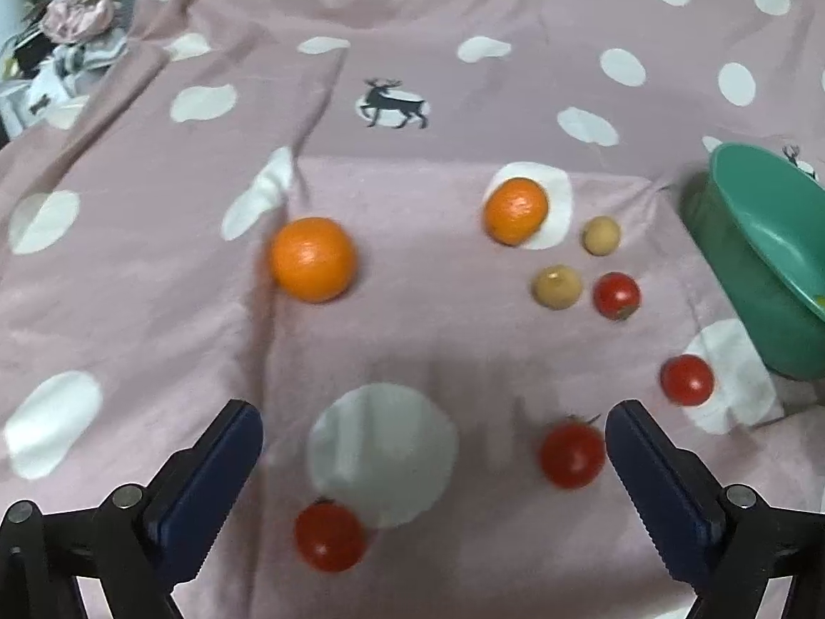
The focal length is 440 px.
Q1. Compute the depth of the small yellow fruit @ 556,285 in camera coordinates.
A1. Around 0.244 m.

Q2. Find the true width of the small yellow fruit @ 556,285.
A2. Around 0.029 m.

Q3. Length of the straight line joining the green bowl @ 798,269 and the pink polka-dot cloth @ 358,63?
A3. Around 0.506 m.

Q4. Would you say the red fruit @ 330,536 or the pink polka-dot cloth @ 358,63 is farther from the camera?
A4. The pink polka-dot cloth.

